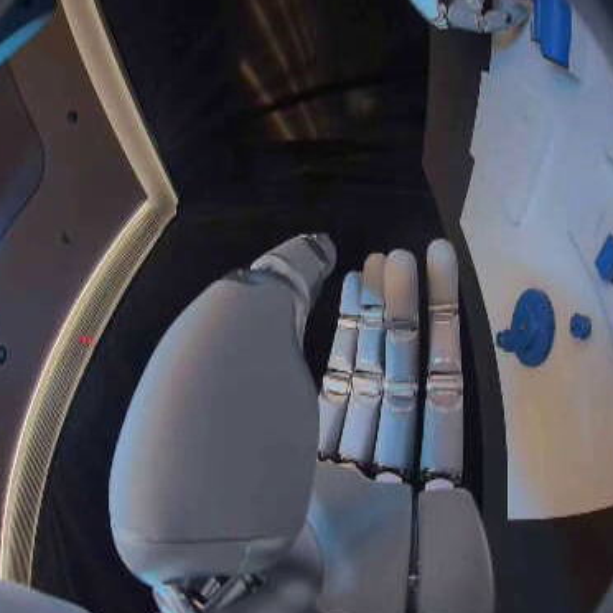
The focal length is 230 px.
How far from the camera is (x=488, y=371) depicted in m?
0.241

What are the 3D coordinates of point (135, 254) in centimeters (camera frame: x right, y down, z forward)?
(-114.6, -30.6, 121.8)

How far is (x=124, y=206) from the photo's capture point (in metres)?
1.150

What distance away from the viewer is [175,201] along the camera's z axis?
4.977ft

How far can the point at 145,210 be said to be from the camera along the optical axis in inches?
50.81

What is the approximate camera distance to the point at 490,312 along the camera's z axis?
0.245 meters

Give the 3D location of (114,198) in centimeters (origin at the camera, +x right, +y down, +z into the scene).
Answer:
(-125.9, -61.1, 107.7)

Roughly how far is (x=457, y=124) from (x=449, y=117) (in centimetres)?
5.3

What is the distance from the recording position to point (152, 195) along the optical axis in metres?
1.326

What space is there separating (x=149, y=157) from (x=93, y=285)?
84.3 centimetres

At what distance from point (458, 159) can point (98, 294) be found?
1692 millimetres

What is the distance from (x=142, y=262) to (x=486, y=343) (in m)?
1.751

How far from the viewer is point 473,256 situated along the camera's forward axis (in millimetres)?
310

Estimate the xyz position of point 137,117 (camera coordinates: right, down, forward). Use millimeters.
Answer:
(-1171, -1118, 1094)

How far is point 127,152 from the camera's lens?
3.590 ft

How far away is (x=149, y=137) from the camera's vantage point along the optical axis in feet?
3.995
